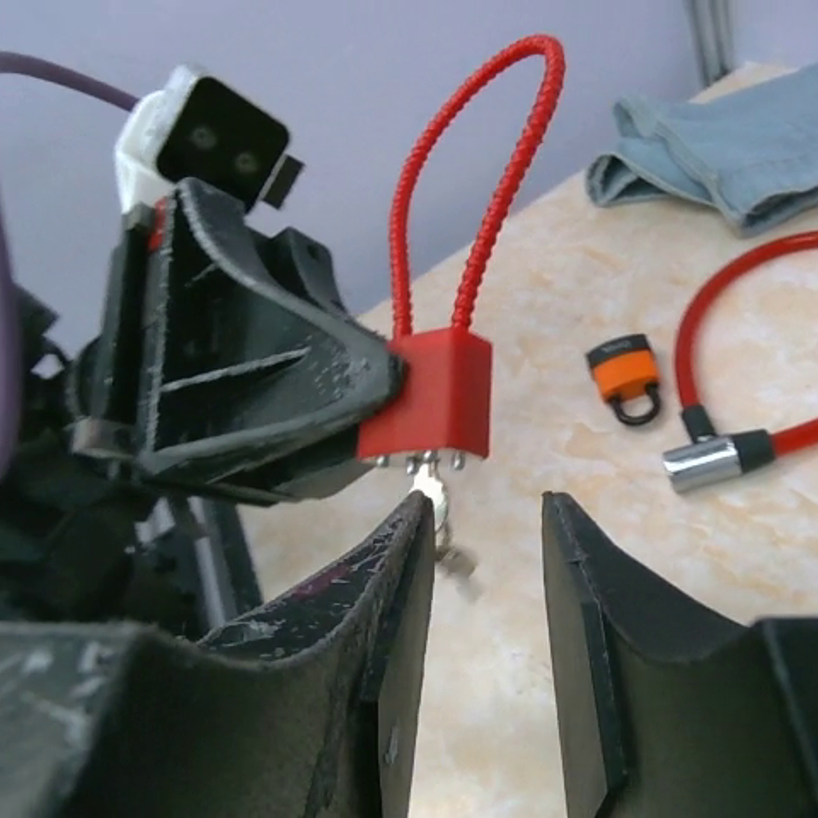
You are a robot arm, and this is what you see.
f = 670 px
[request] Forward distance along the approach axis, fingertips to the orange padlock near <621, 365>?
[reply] Roughly 238 mm ahead of the tips.
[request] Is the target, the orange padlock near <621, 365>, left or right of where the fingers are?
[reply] Right for the orange padlock near <621, 365>.
